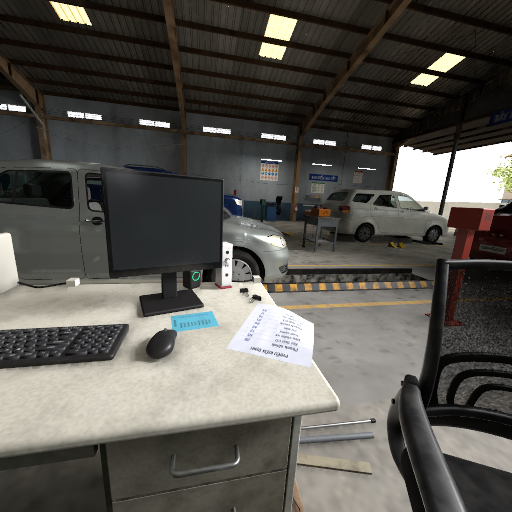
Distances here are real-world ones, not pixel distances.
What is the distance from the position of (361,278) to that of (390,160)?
13.79 m

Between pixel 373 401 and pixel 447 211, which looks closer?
pixel 373 401

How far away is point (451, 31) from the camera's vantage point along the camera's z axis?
7.64 m

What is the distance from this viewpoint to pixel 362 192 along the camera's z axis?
24.285 ft

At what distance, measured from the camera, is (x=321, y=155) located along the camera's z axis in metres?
13.84

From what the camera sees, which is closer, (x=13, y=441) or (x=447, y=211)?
(x=13, y=441)

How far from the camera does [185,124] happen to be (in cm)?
1171.0

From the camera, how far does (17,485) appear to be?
94.1cm

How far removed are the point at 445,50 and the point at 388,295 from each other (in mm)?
10033

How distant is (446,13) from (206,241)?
10.78 m

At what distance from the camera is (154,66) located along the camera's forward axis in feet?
29.46

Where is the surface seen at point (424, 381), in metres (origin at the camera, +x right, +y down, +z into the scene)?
(0.410, 0.306, 0.596)

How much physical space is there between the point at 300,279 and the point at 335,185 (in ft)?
39.80

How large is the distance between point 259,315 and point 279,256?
6.570ft

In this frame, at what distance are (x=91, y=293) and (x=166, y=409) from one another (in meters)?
0.66

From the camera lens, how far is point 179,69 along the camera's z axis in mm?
8595

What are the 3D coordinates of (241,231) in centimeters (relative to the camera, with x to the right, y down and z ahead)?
(-15.3, -25.8, 258.3)

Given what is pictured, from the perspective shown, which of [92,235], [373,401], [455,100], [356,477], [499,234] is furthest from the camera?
[455,100]

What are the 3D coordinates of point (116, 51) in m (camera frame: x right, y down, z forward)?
(-4.847, -7.106, 8.507)

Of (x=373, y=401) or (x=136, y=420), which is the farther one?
(x=373, y=401)

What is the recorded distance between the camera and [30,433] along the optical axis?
376 mm

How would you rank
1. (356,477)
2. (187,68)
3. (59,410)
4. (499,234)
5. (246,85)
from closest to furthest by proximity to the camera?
(59,410), (356,477), (499,234), (187,68), (246,85)

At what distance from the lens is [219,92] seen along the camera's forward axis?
10.43 metres
